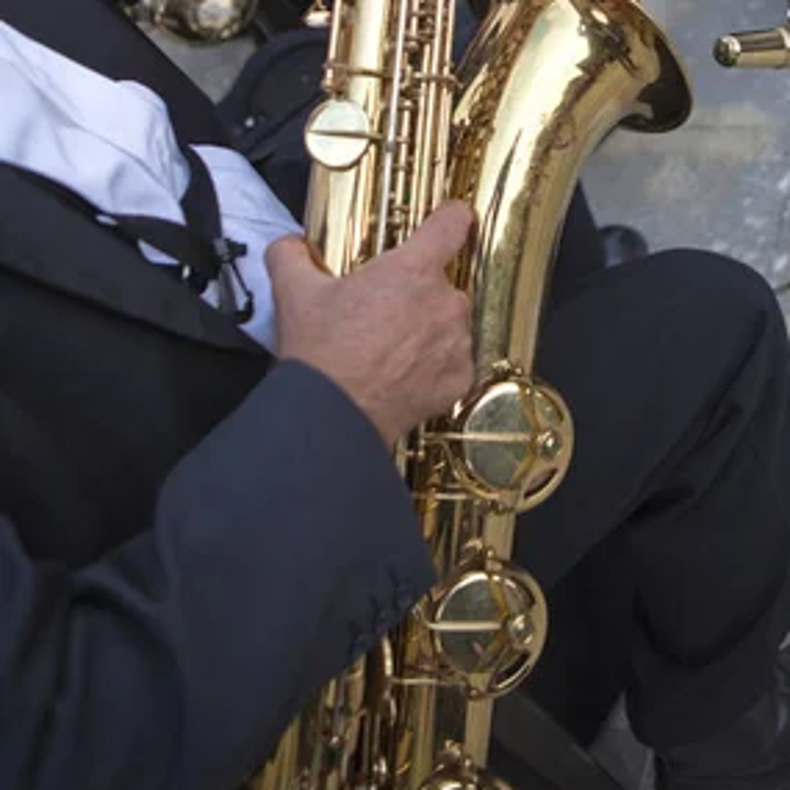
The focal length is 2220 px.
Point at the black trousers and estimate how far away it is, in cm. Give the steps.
Location: (666, 494)
Opposite edges: (661, 744), (672, 256)
Span in the image = sqrt((672 - 661)**2 + (744 - 256)**2) = 488 px
Real span ~ 36.8 cm
Distance from the camera = focal length * real span / span in the image = 2220 * 36.8 / 488 = 167.4 cm
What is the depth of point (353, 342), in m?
1.424
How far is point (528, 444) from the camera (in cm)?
151.8
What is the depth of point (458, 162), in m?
1.663
